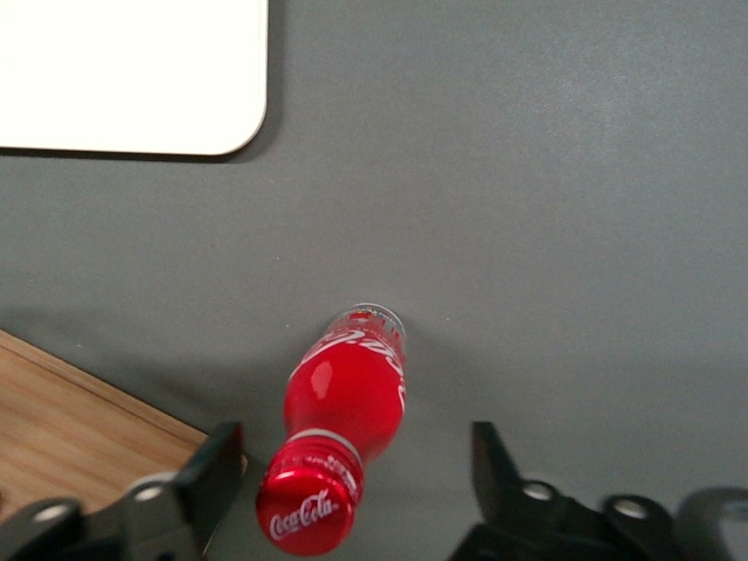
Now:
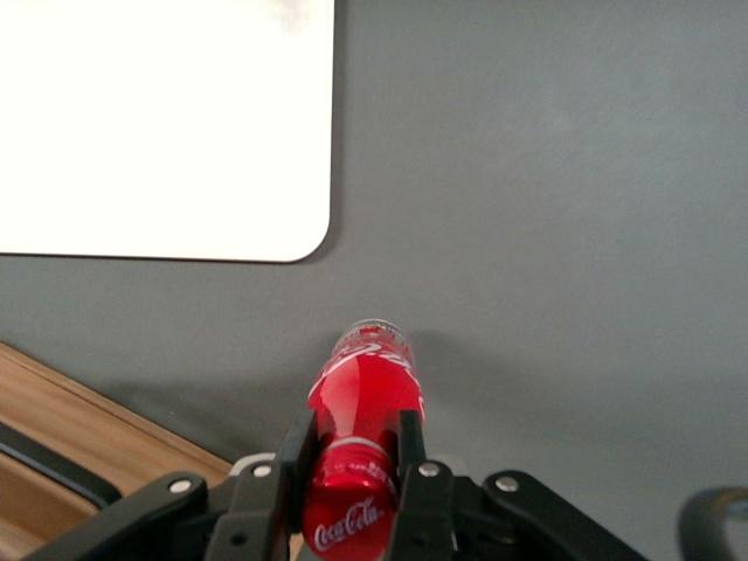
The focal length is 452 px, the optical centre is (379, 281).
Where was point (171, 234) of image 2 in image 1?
[69, 124]
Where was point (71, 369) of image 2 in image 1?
out of view
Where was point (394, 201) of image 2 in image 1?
[344, 84]
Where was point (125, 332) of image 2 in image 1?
[18, 248]
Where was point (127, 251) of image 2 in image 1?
[15, 146]
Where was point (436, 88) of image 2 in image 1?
out of view
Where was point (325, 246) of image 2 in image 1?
[260, 141]
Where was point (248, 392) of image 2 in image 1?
[170, 320]
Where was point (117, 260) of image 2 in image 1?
[3, 157]
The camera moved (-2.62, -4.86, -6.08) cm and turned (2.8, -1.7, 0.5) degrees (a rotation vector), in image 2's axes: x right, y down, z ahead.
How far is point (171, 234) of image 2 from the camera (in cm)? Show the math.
Match in image 1: (69, 124)
Lens distortion: small
Without the rotation = (69, 124) rotated by (-2.8, 1.7, -0.5) degrees = (92, 154)
Parallax in y = 154 - 234 = -80 px
Pixels from centre = 154 - 281 = -127 px
Depth = (focal length * move down - pixels from centre * move ahead) / parallax = (452 * (-4.86) - (-127) * (-6.08)) / (-80) = (-2196.72 - 772.16) / (-80) = -2968.88 / (-80) = 37.1 cm
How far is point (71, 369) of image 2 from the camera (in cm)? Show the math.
Match in image 1: out of view, so can't triangulate
Depth by eye: about 38.3 cm
